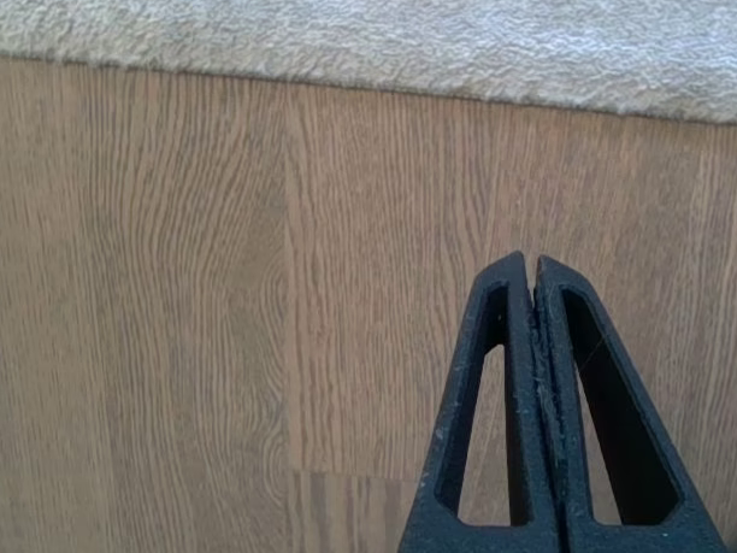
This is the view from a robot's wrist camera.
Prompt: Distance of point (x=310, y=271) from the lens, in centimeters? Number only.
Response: 52.3

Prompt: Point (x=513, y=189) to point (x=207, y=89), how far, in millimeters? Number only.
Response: 194

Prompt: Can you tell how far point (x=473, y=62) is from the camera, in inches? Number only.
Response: 17.8

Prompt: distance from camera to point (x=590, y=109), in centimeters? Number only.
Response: 45.5

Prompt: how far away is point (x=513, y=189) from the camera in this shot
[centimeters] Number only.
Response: 48.5

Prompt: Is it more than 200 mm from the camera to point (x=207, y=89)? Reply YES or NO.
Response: YES.

